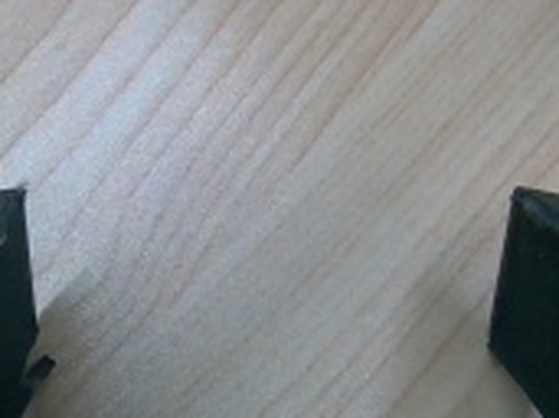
Operator: What's the depth of pixel column 286, row 60 in this frame?
Robot: 129 mm
Operator: From where this photo was taken, how far away is pixel column 436, row 315?
Robot: 108 mm
Operator: Compute the depth of pixel column 554, row 240 in camera coordinates.
Robot: 79 mm
Operator: what depth is pixel column 44, row 194 at
Robot: 112 mm
Operator: Please compute the straight-line distance between pixel column 554, row 240 and pixel column 44, row 194.
Robot: 75 mm
Operator: Can you tell if pixel column 152, row 21 is closer to the camera than pixel column 11, row 275?
Robot: no
Operator: quick q: pixel column 102, row 341 under 40 mm from the cam?
Robot: no
